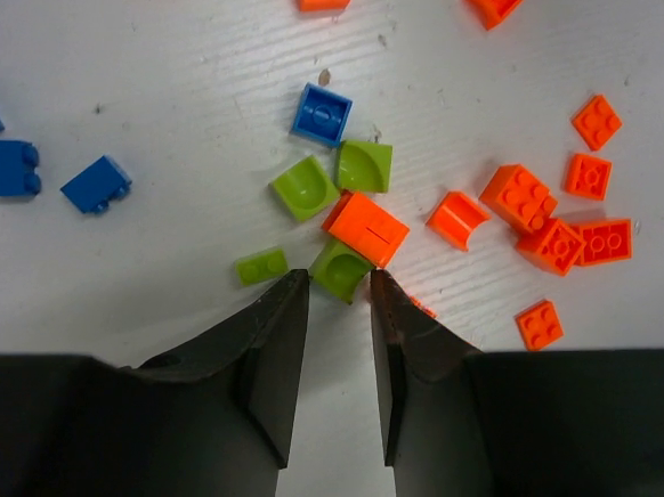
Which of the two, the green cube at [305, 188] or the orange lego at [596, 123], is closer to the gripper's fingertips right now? the green cube
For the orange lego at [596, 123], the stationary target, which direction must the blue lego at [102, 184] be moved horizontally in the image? right
